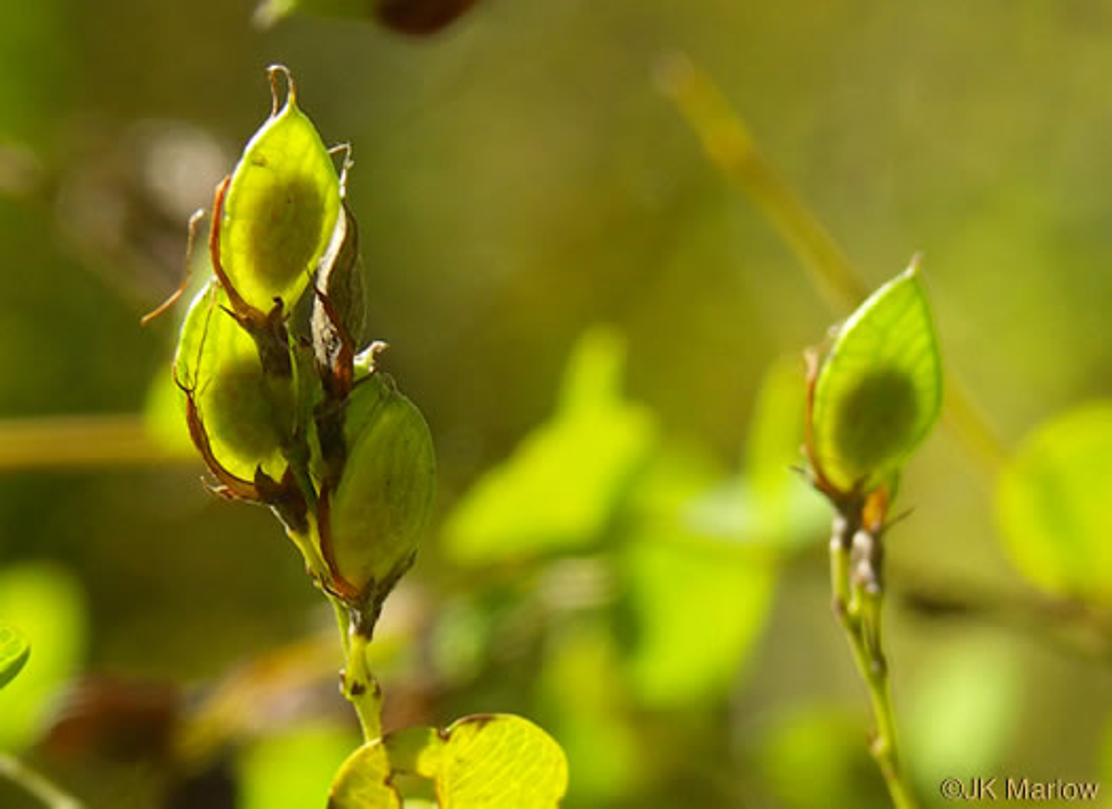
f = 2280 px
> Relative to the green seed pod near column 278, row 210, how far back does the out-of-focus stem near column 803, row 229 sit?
about 4.2 cm
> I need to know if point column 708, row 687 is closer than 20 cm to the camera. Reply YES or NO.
YES
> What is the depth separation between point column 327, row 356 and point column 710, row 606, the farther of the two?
about 5.3 cm
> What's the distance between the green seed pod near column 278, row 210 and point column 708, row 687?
about 6.1 cm
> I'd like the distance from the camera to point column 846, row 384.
about 5.6 cm
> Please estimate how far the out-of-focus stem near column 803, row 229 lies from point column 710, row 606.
about 2.1 cm
